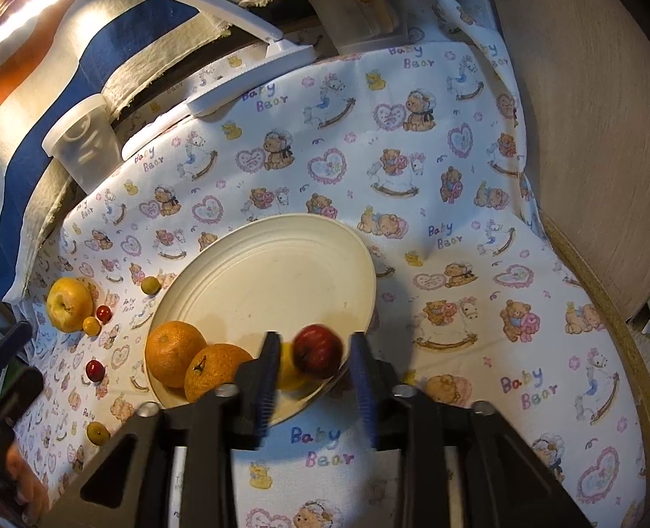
how far away is the point at x=179, y=79 from the red fruit seen at x=319, y=350
A. 52 in
B. 14 in
C. 8 in
D. 27 in
Answer: B.
Compare the point at x=197, y=448 with the red fruit seen at x=319, y=350: which one is closer to the camera?
A. the point at x=197, y=448
B. the red fruit seen at x=319, y=350
Answer: A.
How far back from the lens is the point at x=329, y=331?
A. 10 in
B. 2 in
C. 5 in
D. 1 in
Answer: C.
